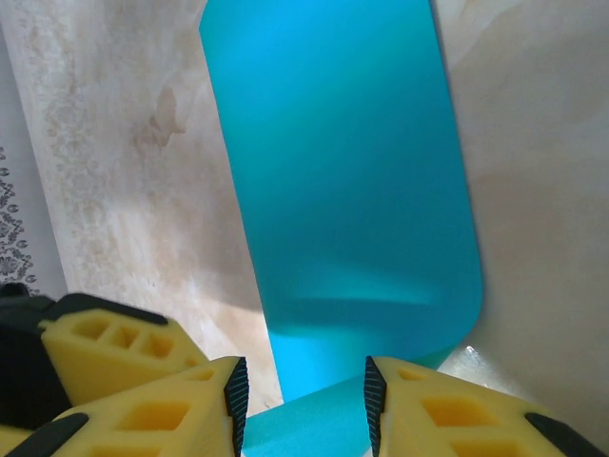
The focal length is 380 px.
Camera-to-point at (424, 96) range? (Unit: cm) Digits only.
9.1
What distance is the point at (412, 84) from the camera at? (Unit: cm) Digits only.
9.2
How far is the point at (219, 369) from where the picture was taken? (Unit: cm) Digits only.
8.1
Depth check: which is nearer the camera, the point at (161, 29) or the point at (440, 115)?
point at (440, 115)
